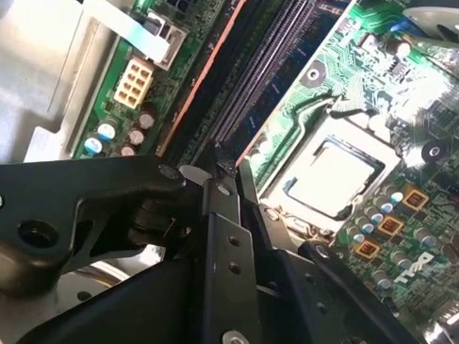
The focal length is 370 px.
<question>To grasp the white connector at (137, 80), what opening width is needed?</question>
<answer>Close to 1.2 centimetres.</answer>
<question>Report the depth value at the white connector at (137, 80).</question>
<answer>Around 15.7 centimetres.</answer>
